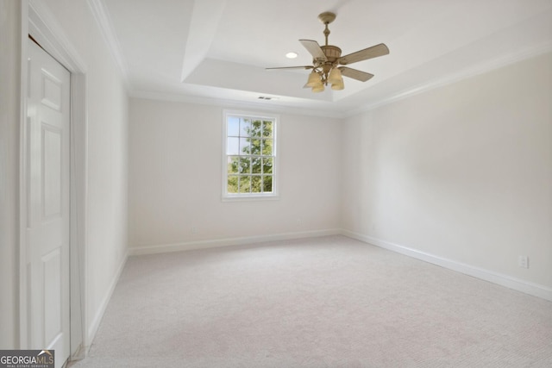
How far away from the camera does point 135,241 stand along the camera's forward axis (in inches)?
180

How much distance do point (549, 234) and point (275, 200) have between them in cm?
382

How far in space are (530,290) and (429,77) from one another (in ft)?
9.08

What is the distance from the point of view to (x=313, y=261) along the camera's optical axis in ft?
14.0

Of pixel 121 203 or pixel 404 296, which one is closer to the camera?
pixel 404 296

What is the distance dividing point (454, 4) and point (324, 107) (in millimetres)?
2919

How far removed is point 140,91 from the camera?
177 inches

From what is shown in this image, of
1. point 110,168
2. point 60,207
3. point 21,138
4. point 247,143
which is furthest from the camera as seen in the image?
point 247,143

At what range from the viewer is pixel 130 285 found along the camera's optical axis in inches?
130

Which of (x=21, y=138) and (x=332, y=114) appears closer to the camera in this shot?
(x=21, y=138)

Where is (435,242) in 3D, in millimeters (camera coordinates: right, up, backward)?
(2274, -833, -4160)

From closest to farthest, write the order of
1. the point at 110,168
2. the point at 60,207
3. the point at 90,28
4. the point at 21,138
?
the point at 21,138 → the point at 60,207 → the point at 90,28 → the point at 110,168

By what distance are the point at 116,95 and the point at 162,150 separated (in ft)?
4.71

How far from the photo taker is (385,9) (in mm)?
2875

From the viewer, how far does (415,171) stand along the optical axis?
4480mm

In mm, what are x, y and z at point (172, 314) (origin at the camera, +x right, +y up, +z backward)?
(-933, -1177, -2629)

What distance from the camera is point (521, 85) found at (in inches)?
126

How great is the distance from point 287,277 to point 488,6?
3.36m

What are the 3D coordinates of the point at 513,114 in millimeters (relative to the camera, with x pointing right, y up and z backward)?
(2641, 777, -3254)

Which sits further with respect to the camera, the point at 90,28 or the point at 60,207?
the point at 90,28

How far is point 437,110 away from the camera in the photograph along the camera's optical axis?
4.12 meters

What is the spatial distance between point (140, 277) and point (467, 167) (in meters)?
4.33

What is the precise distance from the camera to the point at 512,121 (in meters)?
3.26
